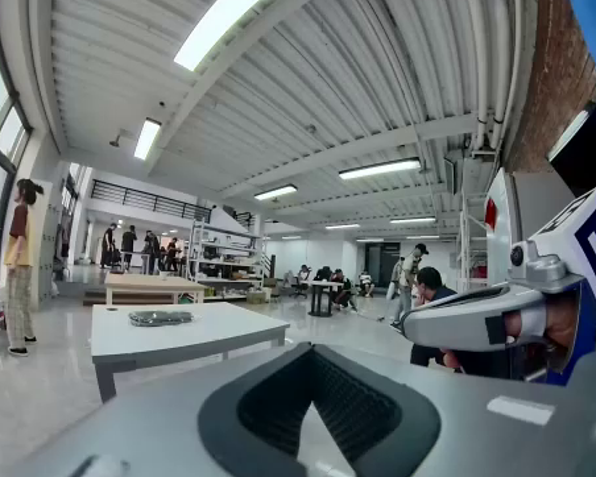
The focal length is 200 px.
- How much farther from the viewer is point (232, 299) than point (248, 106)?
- Around 2.93 metres.
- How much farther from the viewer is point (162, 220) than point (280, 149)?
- Around 1.80 metres.
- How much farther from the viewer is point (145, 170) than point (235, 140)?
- Around 0.70 metres.
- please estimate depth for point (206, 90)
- Around 1.69 metres.
